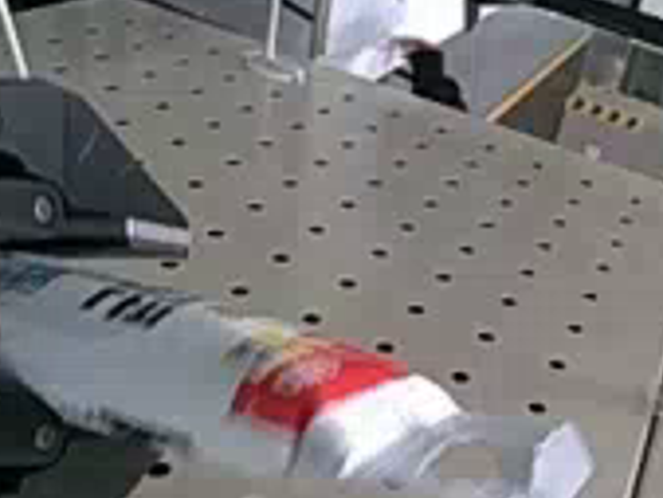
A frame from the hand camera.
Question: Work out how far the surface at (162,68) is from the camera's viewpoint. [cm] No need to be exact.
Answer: 50 centimetres

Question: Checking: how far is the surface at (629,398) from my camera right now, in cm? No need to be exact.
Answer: 30 centimetres

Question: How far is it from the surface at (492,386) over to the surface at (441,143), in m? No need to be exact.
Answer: 0.21 metres

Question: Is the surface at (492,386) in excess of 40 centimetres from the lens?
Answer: No

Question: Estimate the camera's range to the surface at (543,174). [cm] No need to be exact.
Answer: 46 centimetres

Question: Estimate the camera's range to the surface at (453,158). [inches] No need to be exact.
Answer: 18 inches

